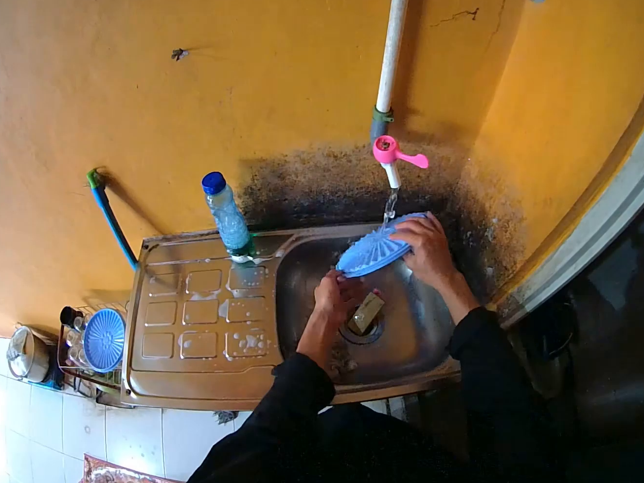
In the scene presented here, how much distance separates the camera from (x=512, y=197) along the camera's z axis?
42.6 centimetres

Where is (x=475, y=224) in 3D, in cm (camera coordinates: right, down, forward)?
(31.7, -3.9, 56.3)

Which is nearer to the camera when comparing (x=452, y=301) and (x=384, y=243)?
(x=452, y=301)

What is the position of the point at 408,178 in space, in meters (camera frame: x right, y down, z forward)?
(0.181, -0.134, 0.604)

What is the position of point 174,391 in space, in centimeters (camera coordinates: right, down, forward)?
(-28.8, 28.2, 47.4)

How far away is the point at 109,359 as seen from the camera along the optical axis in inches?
26.79

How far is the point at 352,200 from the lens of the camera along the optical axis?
647 mm

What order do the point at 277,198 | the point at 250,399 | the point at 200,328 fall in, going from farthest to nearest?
the point at 277,198, the point at 200,328, the point at 250,399

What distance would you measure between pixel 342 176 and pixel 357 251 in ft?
0.498

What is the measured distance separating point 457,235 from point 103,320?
1.050 meters

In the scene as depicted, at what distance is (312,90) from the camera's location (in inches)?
16.86

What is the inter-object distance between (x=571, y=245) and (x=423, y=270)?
0.243 metres

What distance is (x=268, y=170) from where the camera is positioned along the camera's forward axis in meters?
0.554

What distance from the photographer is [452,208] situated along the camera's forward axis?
651 millimetres

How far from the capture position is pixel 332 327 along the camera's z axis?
47.1 cm

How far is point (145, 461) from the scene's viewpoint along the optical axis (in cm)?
100.2

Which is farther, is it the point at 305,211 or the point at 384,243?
the point at 305,211

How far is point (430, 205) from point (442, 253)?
0.261 m

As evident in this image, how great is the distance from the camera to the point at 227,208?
54.6cm

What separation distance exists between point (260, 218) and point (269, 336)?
0.261 meters

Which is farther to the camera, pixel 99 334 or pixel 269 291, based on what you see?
pixel 99 334

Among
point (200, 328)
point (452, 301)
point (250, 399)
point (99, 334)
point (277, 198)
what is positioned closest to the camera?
point (452, 301)

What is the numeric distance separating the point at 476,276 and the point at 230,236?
1.684 feet
